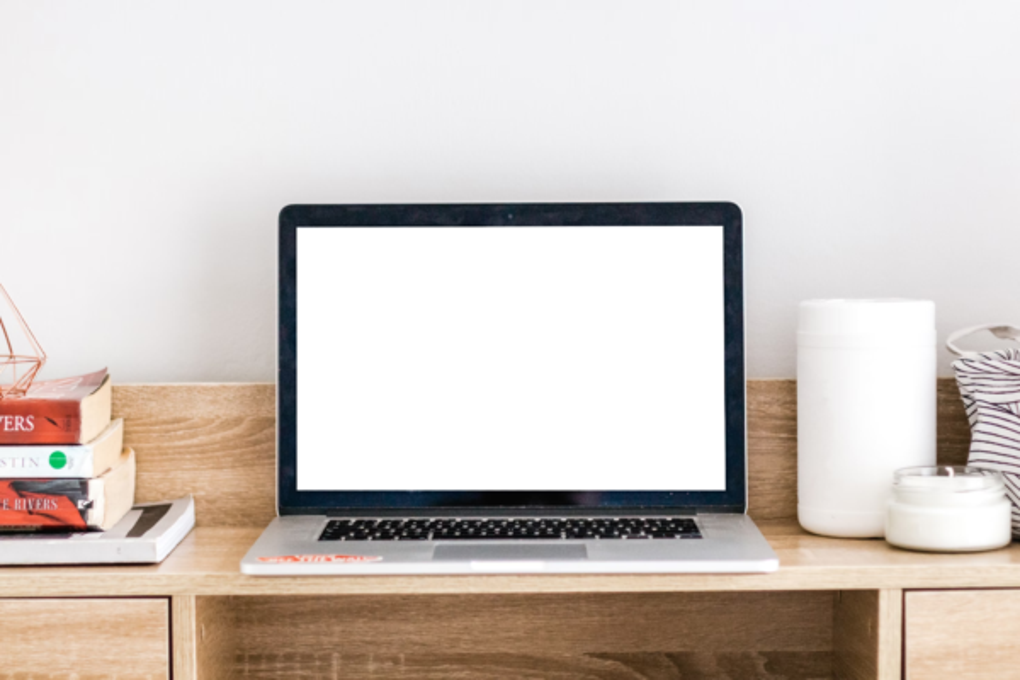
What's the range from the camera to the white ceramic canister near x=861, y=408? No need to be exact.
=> That's 109 cm.
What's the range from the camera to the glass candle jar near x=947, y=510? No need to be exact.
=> That's 104 cm.
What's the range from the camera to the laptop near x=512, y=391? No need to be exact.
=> That's 114 cm.
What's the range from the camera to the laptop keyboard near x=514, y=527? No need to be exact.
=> That's 110 cm.
